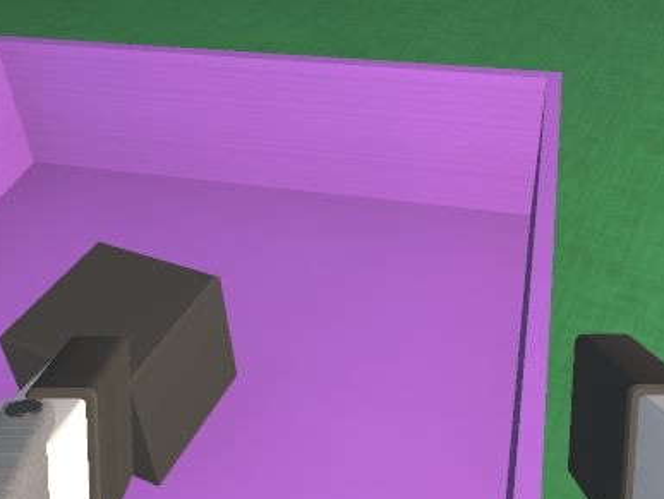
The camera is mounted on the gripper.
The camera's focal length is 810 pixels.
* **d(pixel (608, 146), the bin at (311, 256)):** 14.9 cm.
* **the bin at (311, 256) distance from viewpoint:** 31.2 cm.
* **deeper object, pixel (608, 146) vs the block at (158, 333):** Pixel (608, 146).
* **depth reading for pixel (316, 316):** 28.7 cm.
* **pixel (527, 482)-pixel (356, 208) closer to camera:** Pixel (527, 482).
